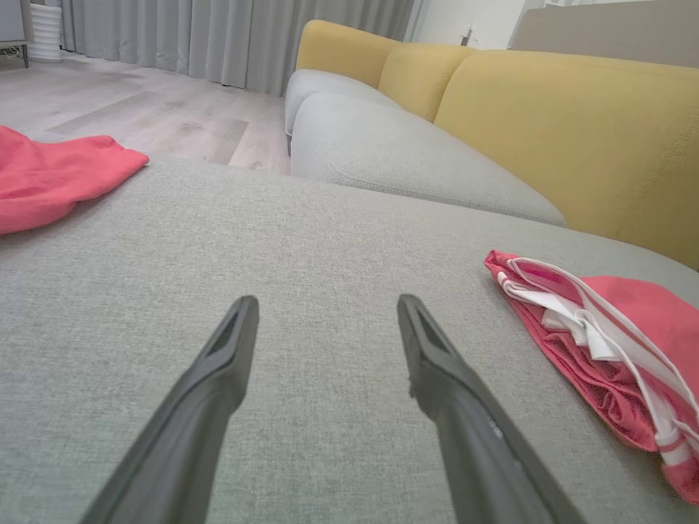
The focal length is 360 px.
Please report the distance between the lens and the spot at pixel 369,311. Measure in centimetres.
23.9 cm.

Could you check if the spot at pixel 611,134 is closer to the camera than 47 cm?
Nope.

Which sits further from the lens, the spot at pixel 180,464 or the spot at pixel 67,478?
The spot at pixel 67,478.

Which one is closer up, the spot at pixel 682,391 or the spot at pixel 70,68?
The spot at pixel 682,391.

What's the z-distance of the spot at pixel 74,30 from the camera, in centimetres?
287.3 cm.

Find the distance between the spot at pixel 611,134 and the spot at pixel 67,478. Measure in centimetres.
101.5 cm.

